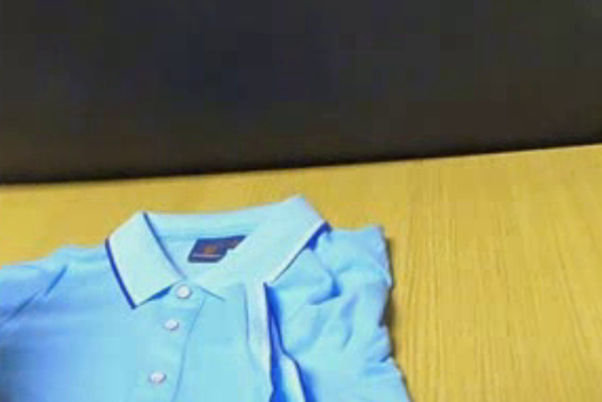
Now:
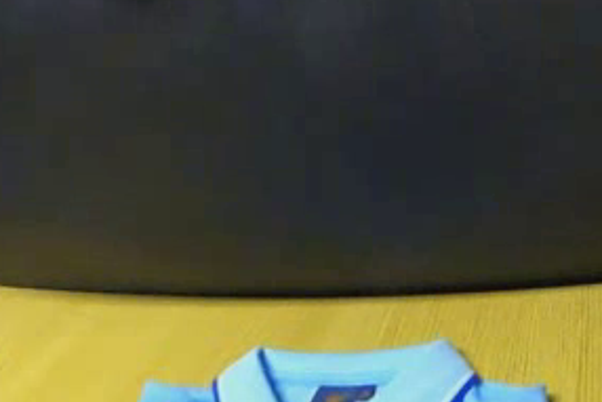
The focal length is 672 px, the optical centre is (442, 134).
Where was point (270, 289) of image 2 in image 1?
[144, 170]
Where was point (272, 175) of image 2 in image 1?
[155, 65]
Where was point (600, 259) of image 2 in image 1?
[425, 141]
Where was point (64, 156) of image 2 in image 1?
out of view
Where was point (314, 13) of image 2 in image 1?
out of view
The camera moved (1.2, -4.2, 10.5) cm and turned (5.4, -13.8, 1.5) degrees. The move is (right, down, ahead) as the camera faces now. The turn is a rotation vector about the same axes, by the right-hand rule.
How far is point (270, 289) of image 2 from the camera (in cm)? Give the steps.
Same point in image 1: (144, 170)
Lens distortion: too large to triangulate
Depth: about 53.0 cm
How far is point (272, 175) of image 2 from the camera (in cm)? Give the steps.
Same point in image 1: (155, 65)
Lens distortion: too large to triangulate
Depth: about 46.5 cm
